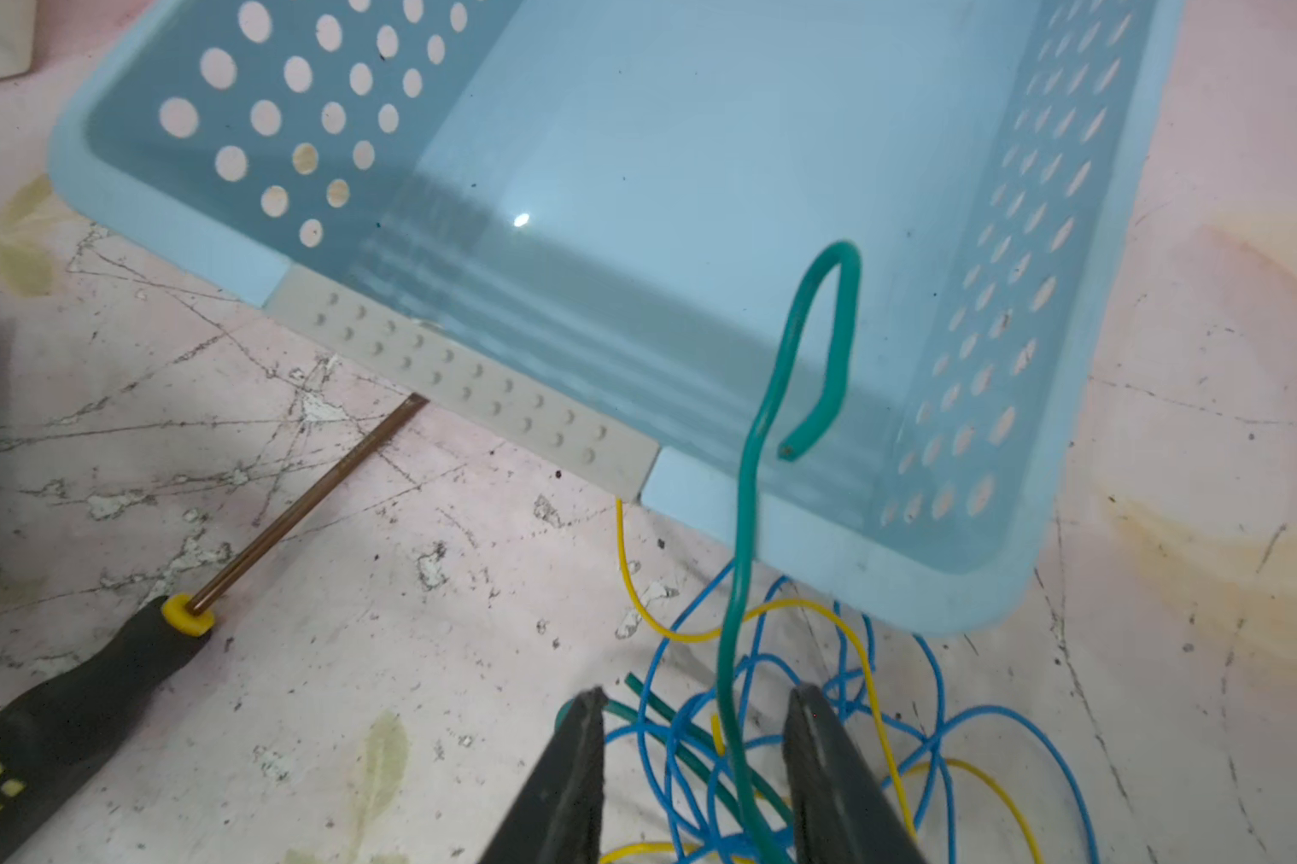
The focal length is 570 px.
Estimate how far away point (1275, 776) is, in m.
0.162
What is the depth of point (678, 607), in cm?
17.3
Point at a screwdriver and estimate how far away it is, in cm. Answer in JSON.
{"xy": [28, 759], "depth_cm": 14.2}
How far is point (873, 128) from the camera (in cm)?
21.4
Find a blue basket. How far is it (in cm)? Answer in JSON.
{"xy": [512, 133], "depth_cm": 21.3}
